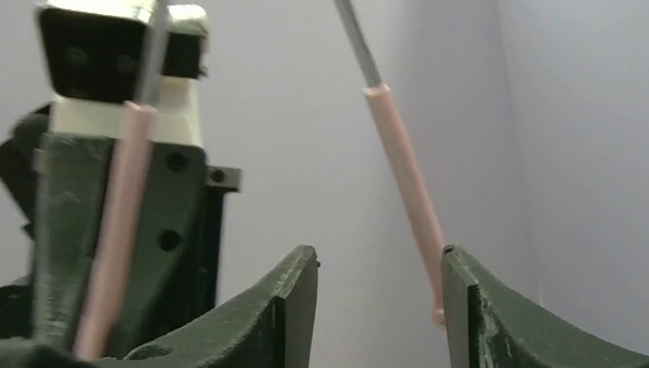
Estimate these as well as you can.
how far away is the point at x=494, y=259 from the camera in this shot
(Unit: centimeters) 86.9 centimeters.
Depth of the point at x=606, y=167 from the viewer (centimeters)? 75.5 centimeters.
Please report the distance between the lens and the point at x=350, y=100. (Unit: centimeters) 76.3 centimeters.
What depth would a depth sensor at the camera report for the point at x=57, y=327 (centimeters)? 16.8 centimeters.
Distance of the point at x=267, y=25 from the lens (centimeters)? 71.4 centimeters.
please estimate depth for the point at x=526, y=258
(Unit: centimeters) 89.7 centimeters.
